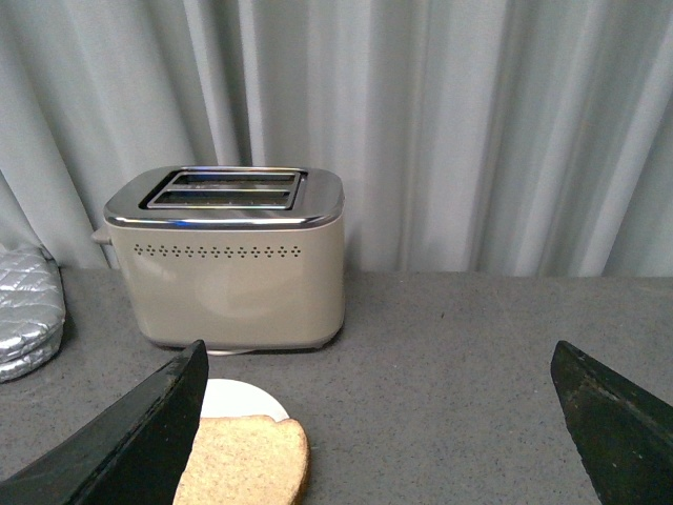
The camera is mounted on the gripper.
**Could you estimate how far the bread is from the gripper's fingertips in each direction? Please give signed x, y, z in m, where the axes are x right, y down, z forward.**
(-0.086, 0.153, 0.259)

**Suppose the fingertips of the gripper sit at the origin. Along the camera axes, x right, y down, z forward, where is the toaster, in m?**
(-0.116, -0.028, 0.320)

